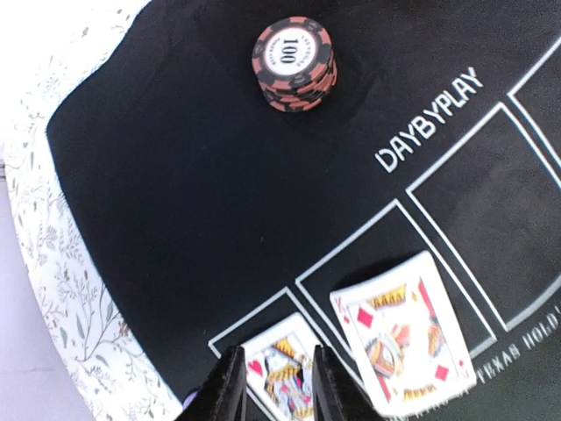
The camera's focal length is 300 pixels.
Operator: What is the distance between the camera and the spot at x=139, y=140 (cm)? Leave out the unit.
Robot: 20.0
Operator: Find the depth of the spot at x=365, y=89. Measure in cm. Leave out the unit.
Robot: 14.4
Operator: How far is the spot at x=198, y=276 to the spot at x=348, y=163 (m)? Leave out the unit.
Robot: 0.115
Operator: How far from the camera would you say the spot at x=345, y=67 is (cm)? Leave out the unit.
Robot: 14.7
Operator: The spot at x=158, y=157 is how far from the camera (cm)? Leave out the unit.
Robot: 19.4
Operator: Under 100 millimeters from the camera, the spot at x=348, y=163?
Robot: no
